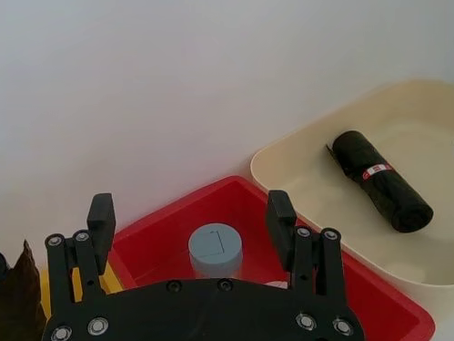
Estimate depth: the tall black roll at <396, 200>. 41 cm.
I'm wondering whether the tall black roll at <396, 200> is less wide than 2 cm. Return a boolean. False
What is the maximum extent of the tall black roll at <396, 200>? 16 cm.
